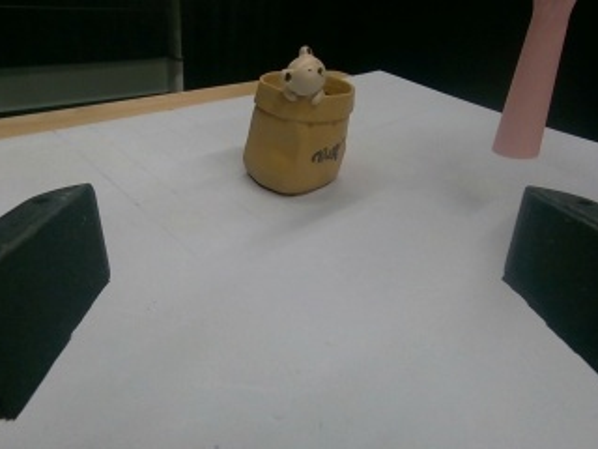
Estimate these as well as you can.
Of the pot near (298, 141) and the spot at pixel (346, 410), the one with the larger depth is the pot near (298, 141).
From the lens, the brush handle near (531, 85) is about 0.274 meters away.
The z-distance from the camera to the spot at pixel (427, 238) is 0.298 meters.
